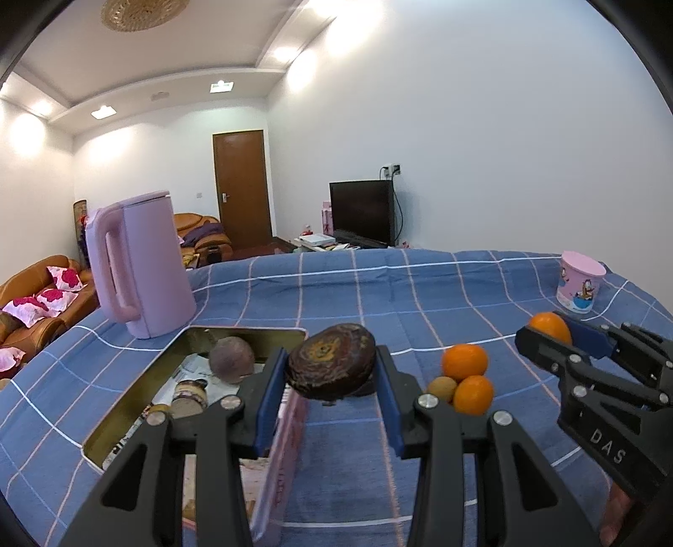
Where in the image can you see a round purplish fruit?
[231, 360]

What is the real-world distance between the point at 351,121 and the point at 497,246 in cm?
156.8

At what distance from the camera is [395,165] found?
5.202 feet

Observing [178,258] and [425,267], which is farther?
[425,267]

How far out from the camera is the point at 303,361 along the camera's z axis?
10.6 centimetres

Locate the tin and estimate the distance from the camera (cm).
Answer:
(290, 425), 15.4 cm

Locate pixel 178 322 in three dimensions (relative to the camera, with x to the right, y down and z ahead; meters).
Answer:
(-0.241, 0.055, 0.361)

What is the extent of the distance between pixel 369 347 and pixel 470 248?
139.1 cm

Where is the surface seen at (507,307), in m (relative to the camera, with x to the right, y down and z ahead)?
(0.286, 0.032, 0.341)

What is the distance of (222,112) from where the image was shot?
10.891ft

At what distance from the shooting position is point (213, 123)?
130.52 inches

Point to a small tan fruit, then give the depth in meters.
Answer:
[442,387], 0.193 meters

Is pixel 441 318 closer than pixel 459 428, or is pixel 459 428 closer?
pixel 459 428

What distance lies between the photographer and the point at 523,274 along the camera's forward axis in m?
0.38

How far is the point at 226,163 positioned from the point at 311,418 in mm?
4402

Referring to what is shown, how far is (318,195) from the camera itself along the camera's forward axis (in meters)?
2.70

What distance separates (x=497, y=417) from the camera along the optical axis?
62 mm

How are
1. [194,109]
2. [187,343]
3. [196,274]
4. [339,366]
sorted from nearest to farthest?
[339,366]
[187,343]
[196,274]
[194,109]

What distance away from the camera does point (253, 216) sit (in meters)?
4.17

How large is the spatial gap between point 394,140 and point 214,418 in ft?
6.11
